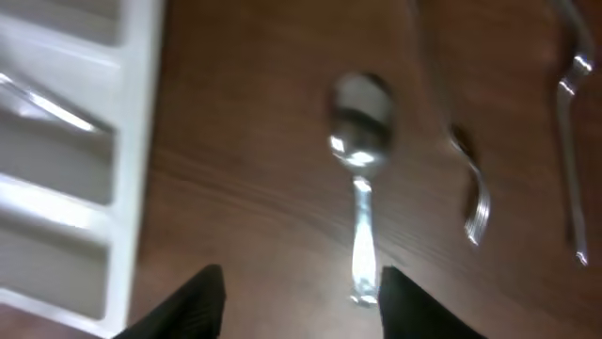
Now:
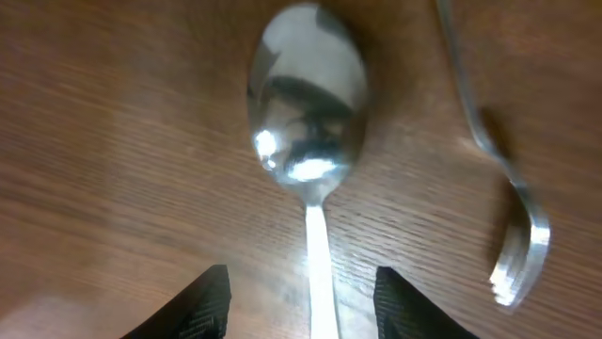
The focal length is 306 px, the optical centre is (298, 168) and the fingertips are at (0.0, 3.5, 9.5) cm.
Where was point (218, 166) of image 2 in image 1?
[307, 157]
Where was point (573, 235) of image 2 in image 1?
[504, 200]
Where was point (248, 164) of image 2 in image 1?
[325, 156]
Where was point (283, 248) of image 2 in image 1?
[339, 208]
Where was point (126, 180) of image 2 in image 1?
[250, 166]
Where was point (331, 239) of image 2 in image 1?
[369, 203]
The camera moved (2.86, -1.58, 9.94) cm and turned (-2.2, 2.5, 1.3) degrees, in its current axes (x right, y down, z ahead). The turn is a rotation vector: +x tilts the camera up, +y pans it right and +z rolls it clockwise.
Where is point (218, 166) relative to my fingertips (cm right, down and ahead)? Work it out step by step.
In image 1: (307, 157)
Lens distortion: small
Without the rotation = (307, 157) rotated by (2.2, -2.5, -1.3) degrees = (293, 145)
Parallax in x = 293 - 218 = 75 px
Pixels from centre = 293 - 298 = -5 px
Depth = (focal length * move right - pixels from centre * move ahead) / parallax = (306 * 2.86 - (-5) * 9.94) / 75 = (875.16 - (-49.7)) / 75 = 924.86 / 75 = 12.3 cm
Right of the camera = (x - centre x) * depth / focal length = (218 - 298) * 12.3 / 306 = -3.2 cm
Down from the camera = (y - centre y) * depth / focal length = (166 - 168) * 12.3 / 306 = -0.1 cm
Offset = (right, down, depth) - fingertips = (-3.2, -0.1, 12.3) - (0.0, 3.5, 9.5) = (-3.2, -3.6, 2.8) cm
Between the fingers? no
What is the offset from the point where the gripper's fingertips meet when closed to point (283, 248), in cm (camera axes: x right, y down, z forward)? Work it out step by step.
In image 1: (339, 208)
Lens distortion: small
Without the rotation = (339, 208) rotated by (2.2, -2.5, -1.3) degrees = (326, 195)
Parallax in y = 195 - 248 = -53 px
Pixels from centre = 195 - 168 = 27 px
Depth = (focal length * move down - pixels from centre * move ahead) / parallax = (306 * (-1.58) - 27 * 9.94) / (-53) = (-483.48 - 268.38) / (-53) = -751.86 / (-53) = 14.2 cm
Right of the camera = (x - centre x) * depth / focal length = (283 - 298) * 14.2 / 306 = -0.7 cm
Down from the camera = (y - centre y) * depth / focal length = (248 - 168) * 14.2 / 306 = 3.7 cm
Offset = (right, down, depth) - fingertips = (-0.7, 3.7, 14.2) - (0.0, 3.5, 9.5) = (-0.7, 0.2, 4.7) cm
Between the fingers? no
